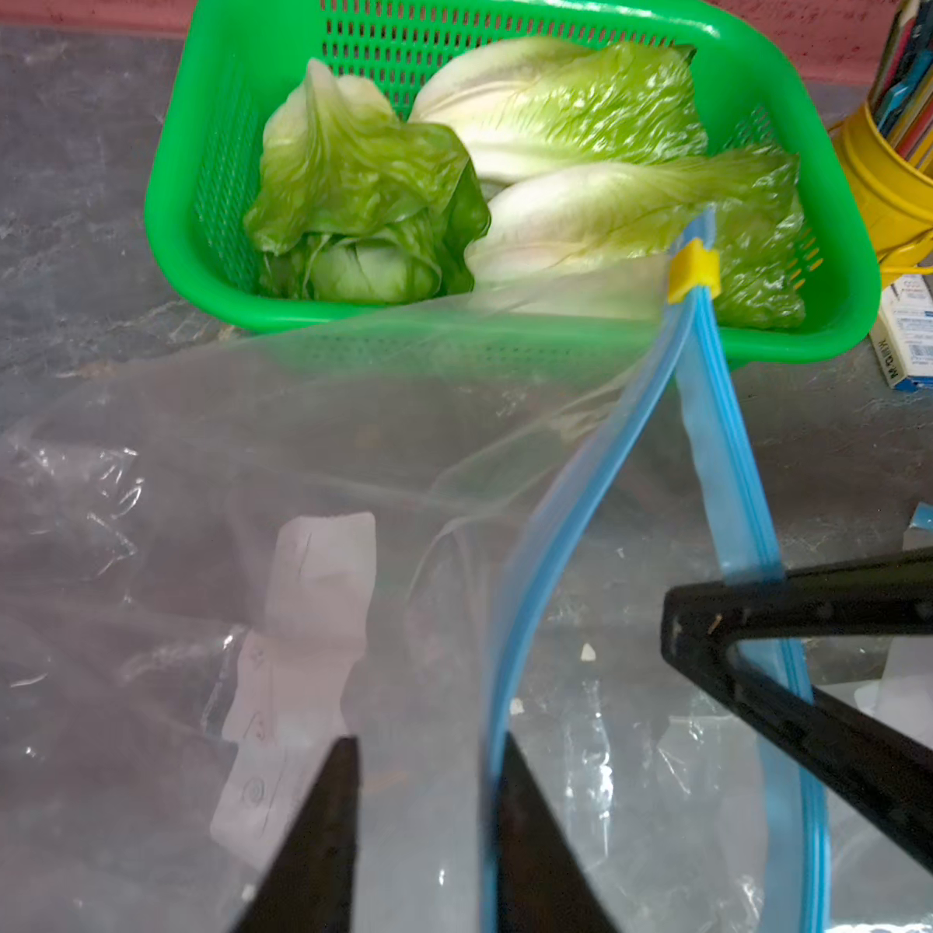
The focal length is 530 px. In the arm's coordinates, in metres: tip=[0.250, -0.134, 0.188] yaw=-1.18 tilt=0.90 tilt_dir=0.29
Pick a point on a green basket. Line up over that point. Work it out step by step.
Green basket: at (253, 40)
Where the gripper would land: (377, 732)
Offset right in the picture ~ -0.094 m
Offset up in the picture ~ 0.368 m
Picture right, in the arm's axes = (cos(yaw), sin(yaw)) = (cos(-1.18), sin(-1.18)) = (0.381, -0.925)
Picture up, in the arm's axes = (-sin(yaw), cos(yaw)) = (0.925, 0.381)
Move = offset right * picture right + offset up * picture up = -0.094 * (0.381, -0.925) + 0.368 * (0.925, 0.381) = (0.305, 0.227) m
Goal = tip + move = (0.250, -0.134) + (0.305, 0.227) = (0.555, 0.093) m
Distance to move = sqrt(0.305**2 + 0.227**2) = 0.380 m
Lined up before the move (within 0.02 m)? 0.380 >= 0.02, so no
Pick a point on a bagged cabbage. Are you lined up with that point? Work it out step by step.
Bagged cabbage: at (368, 215)
Where the gripper would land: (377, 732)
Offset right in the picture ~ -0.016 m
Offset up in the picture ~ 0.203 m
Picture right, in the arm's axes = (cos(yaw), sin(yaw)) = (cos(-1.18), sin(-1.18)) = (0.381, -0.925)
Picture up, in the arm's axes = (-sin(yaw), cos(yaw)) = (0.925, 0.381)
Move = offset right * picture right + offset up * picture up = -0.016 * (0.381, -0.925) + 0.203 * (0.925, 0.381) = (0.182, 0.092) m
Goal = tip + move = (0.250, -0.134) + (0.182, 0.092) = (0.432, -0.042) m
Distance to move = sqrt(0.182**2 + 0.092**2) = 0.204 m
Lined up (within 0.02 m)? 0.204 >= 0.02, so no
